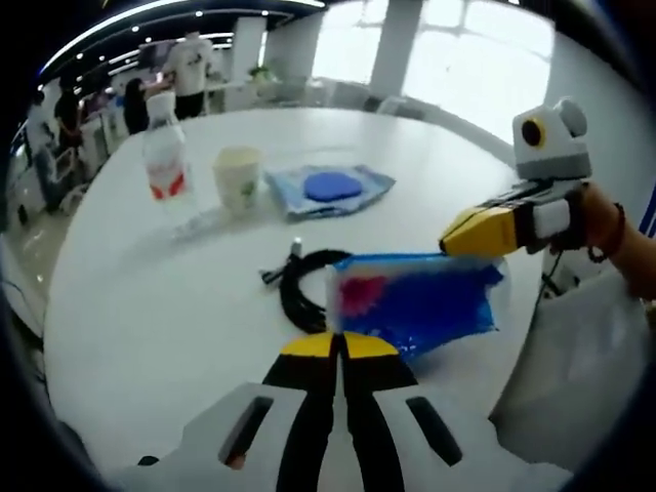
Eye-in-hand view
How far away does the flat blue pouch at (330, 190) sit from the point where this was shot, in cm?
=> I'd say 34.3 centimetres.
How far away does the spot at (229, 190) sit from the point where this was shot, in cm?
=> I'd say 23.8 centimetres.
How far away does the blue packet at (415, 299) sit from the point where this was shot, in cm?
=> I'd say 13.1 centimetres.
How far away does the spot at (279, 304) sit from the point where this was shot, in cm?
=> I'd say 19.6 centimetres.
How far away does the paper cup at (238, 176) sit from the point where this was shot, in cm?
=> I'd say 23.0 centimetres.
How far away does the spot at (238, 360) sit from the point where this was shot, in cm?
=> I'd say 14.8 centimetres.
